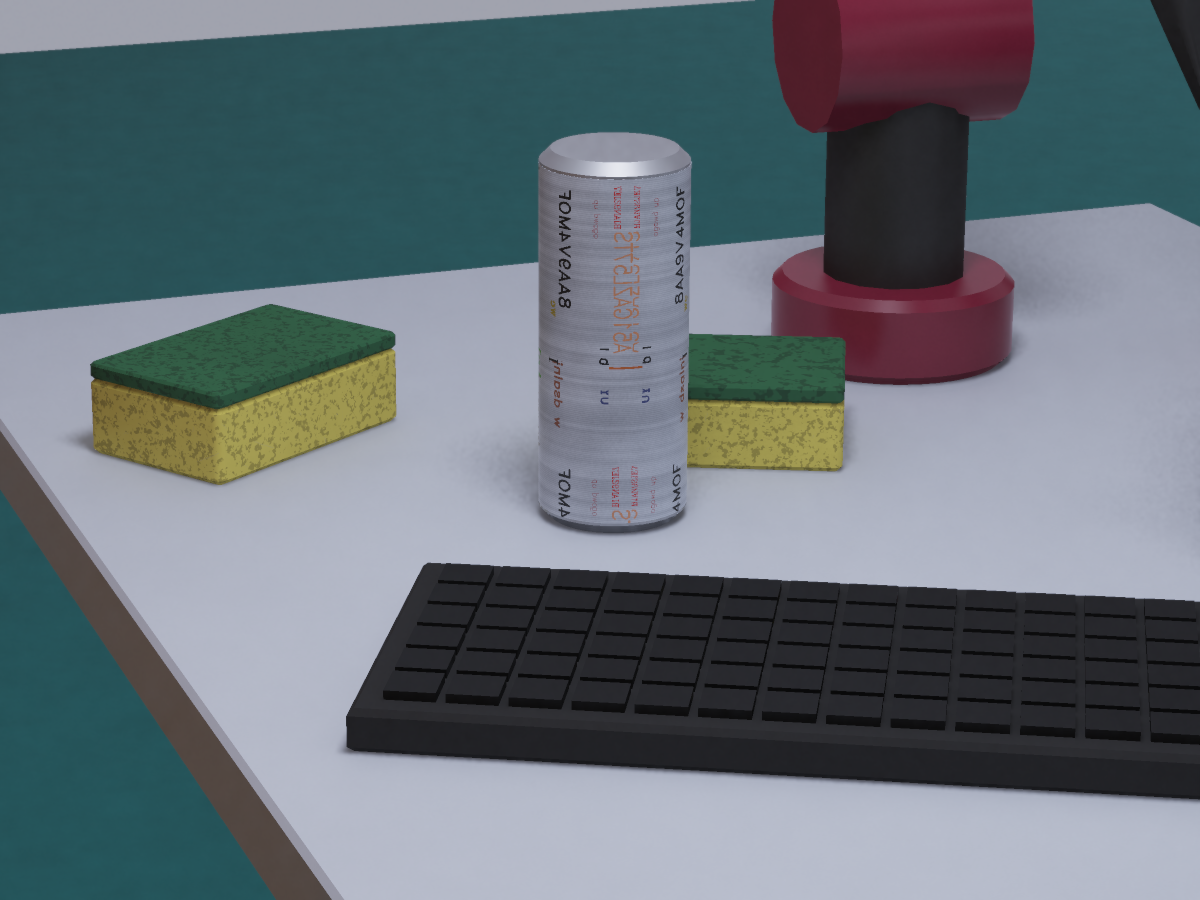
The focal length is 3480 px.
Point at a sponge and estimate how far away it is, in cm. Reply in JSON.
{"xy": [243, 392], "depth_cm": 127.0}
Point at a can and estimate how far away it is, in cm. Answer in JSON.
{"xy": [613, 330], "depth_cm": 119.8}
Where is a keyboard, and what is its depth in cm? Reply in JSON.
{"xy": [790, 679], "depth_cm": 105.3}
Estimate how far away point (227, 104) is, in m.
5.223
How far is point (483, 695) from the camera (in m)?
1.040
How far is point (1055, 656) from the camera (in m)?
1.073
